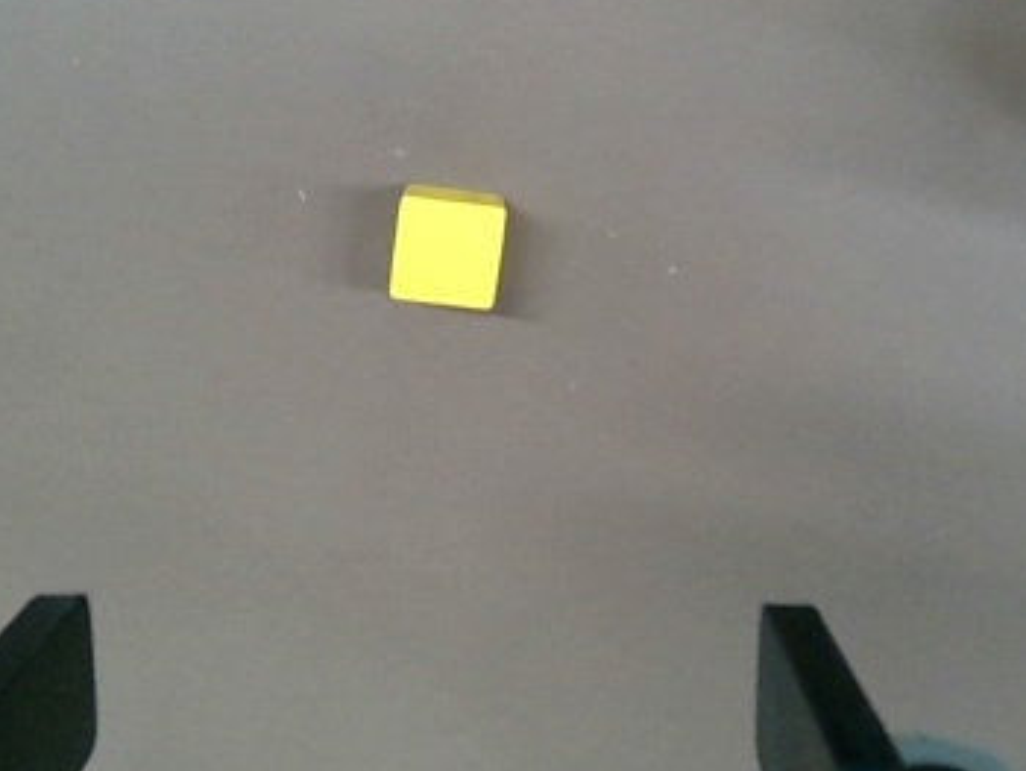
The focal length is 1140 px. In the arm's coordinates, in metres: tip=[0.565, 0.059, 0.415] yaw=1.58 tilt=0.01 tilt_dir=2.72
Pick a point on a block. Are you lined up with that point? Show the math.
Block: at (449, 250)
Spot straight below the gripper: (479, 259)
Offset right in the image ≈ -0.014 m
Offset up in the image ≈ 0.004 m
Image right, in the arm's axes = (cos(yaw), sin(yaw)) = (cos(1.58), sin(1.58)) = (-0.009, 1.000)
Image up, in the arm's axes = (-sin(yaw), cos(yaw)) = (-1.000, -0.009)
Move = offset right × image right + offset up × image up = -0.014 × (-0.009, 1.000) + 0.004 × (-1.000, -0.009) = (-0.004, -0.014) m
Target = tip + move = (0.565, 0.059) + (-0.004, -0.014) = (0.561, 0.045) m
Distance to move = √((-0.004)² + (-0.014)²) = 0.015 m
Lined up (within 0.02 m)? 0.015 < 0.02, so yes
